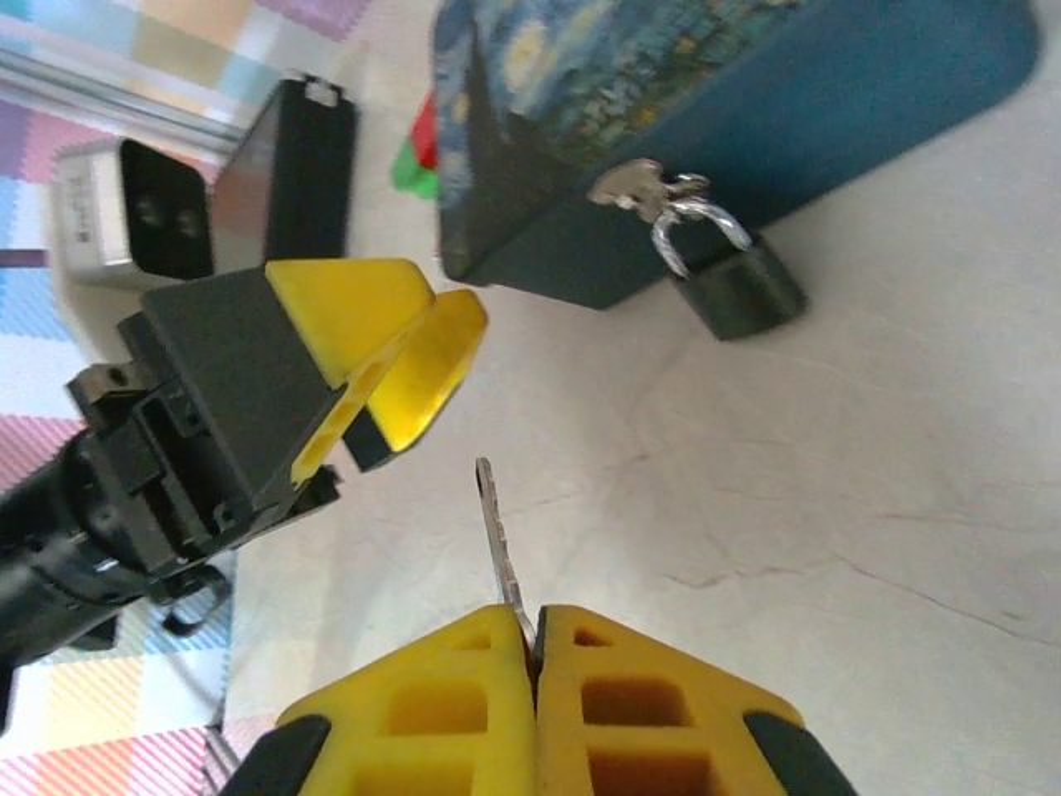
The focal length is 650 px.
Ignore everything else; how wide is the padlock near x=741, y=291? -> 0.029 m
how far away is the padlock near x=741, y=291 from the camera in this shot -> 0.195 m
how long the padlock near x=741, y=291 in real life -> 0.049 m
